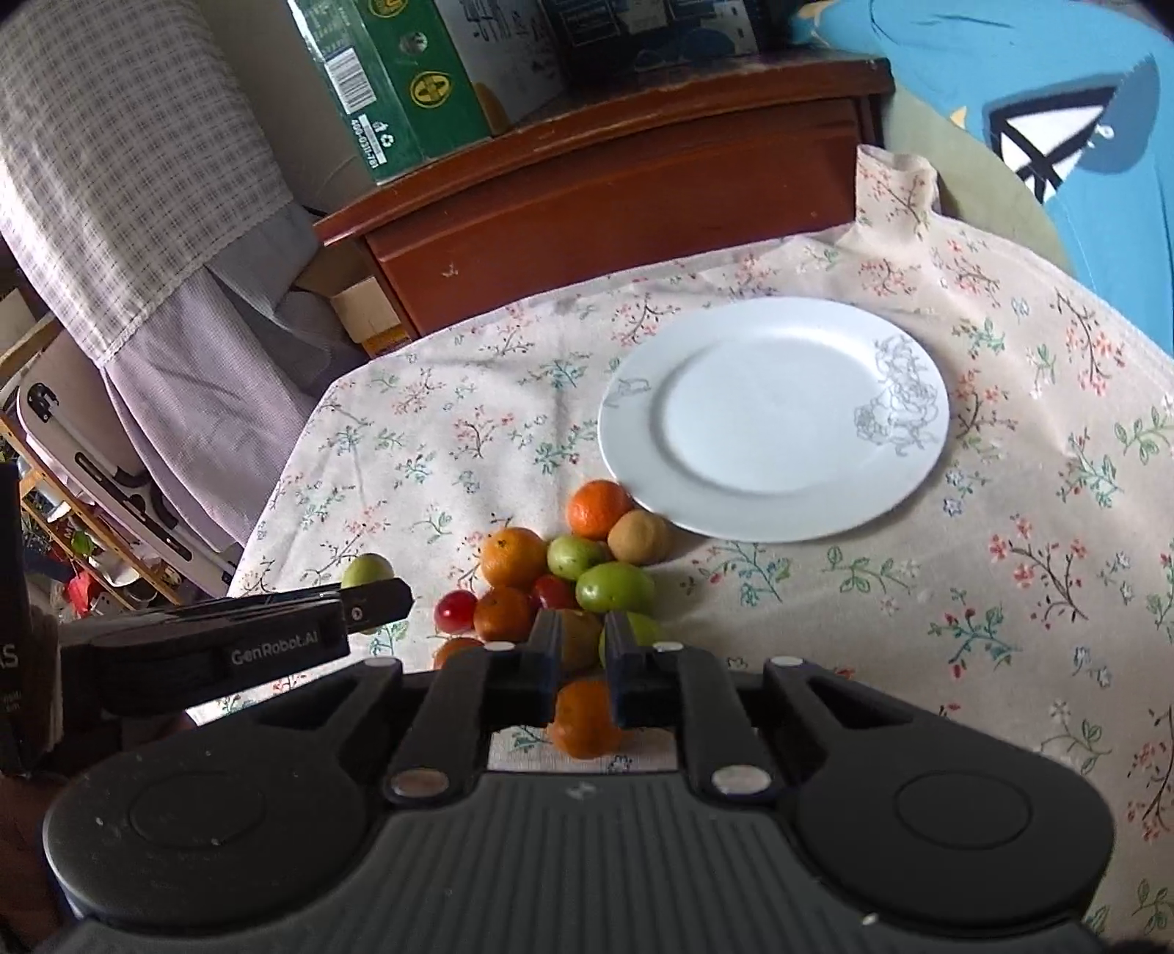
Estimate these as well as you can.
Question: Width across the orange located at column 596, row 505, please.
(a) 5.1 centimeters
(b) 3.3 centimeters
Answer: b

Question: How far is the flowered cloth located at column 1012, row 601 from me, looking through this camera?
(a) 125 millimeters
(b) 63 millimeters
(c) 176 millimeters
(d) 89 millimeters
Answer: c

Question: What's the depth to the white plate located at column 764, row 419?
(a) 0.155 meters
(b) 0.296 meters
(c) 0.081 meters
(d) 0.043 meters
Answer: b

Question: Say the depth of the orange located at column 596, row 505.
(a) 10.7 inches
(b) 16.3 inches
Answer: a

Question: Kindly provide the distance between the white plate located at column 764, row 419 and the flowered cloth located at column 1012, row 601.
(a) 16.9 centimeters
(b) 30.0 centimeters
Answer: a

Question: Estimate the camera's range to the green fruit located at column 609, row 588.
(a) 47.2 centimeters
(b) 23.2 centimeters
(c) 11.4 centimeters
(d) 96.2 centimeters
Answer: b

